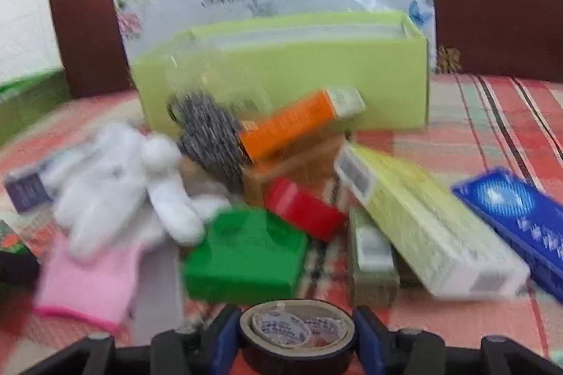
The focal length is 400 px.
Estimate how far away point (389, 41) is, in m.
0.292
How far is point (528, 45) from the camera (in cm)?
43.4
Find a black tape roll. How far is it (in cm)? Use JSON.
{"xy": [283, 359], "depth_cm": 10.9}
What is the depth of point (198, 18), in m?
0.513
